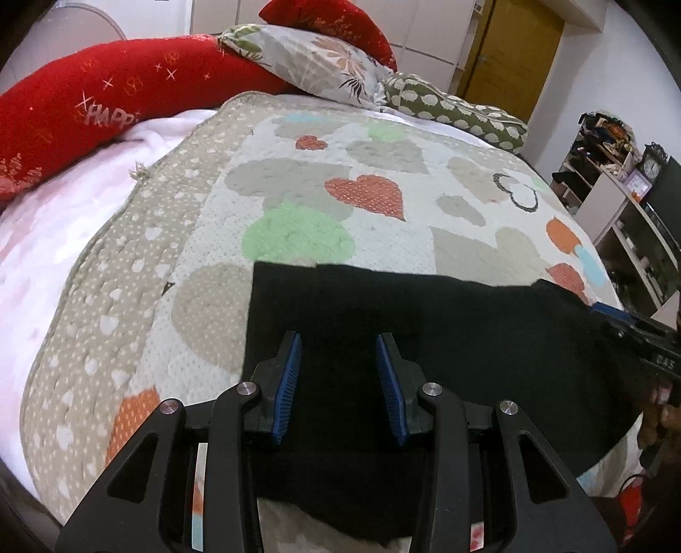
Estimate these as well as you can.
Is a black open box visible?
No.
Find the floral pillow and give the pixel. If it isn't there, say null.
(314,59)
So how far away from us is the heart-patterned quilt at pixel (319,192) in this picture? Use a full sentence. If it isn't there, say null.
Looking through the camera, the heart-patterned quilt at pixel (319,192) is about 27.1 cm away.
Can you tell how far the green spotted bolster is from the camera? Use a full sentence. If it isn't there, say null.
From where the picture was taken, the green spotted bolster is about 51.5 cm away.
